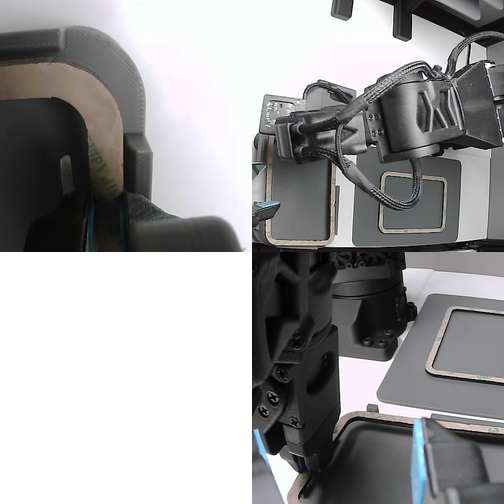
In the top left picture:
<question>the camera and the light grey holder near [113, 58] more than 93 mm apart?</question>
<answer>yes</answer>
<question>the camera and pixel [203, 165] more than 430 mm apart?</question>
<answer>no</answer>
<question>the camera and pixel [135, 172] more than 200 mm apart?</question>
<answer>no</answer>
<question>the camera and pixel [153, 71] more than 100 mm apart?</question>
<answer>yes</answer>
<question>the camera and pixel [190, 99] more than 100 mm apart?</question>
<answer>yes</answer>
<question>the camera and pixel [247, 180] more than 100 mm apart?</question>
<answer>yes</answer>
